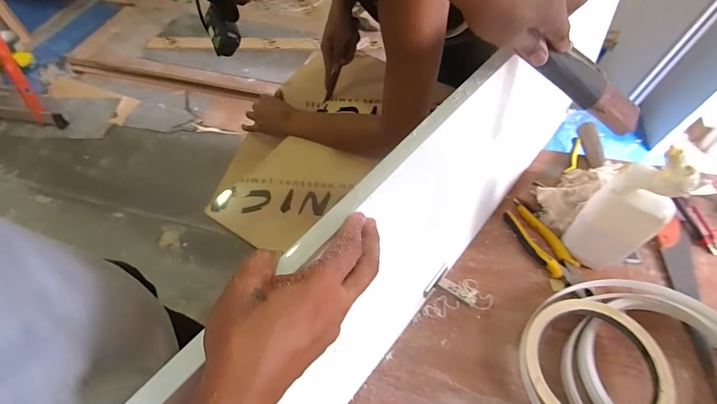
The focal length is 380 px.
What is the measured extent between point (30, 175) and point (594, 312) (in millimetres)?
2359

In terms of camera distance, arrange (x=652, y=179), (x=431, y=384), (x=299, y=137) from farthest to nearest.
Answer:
1. (x=299, y=137)
2. (x=431, y=384)
3. (x=652, y=179)

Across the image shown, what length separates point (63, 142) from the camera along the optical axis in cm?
196.4

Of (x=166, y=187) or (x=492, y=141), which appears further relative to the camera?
(x=166, y=187)

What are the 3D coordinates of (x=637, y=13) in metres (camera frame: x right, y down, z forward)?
(1.440, -0.974, 1.952)

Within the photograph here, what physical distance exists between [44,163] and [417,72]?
205.9cm

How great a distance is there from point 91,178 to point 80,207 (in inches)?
6.44

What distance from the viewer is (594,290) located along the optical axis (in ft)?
2.043

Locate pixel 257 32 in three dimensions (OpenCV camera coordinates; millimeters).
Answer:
(-591, -996, 2223)

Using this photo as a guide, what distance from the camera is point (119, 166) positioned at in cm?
189.4

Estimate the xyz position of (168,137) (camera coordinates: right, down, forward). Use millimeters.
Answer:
(-999, -339, 1991)

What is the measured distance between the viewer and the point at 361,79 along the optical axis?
0.938 m

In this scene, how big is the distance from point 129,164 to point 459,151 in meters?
1.887

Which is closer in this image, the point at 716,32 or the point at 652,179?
the point at 652,179

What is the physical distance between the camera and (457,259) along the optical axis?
26.84 inches

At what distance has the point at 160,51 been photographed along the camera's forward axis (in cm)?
226.8

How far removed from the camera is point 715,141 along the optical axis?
1.744 meters

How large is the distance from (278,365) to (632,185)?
20.67 inches

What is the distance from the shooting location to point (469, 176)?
0.568m

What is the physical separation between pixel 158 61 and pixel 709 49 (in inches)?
107.54

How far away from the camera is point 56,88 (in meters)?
2.189

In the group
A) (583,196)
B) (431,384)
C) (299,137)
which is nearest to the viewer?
(431,384)

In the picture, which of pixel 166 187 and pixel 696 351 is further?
pixel 166 187
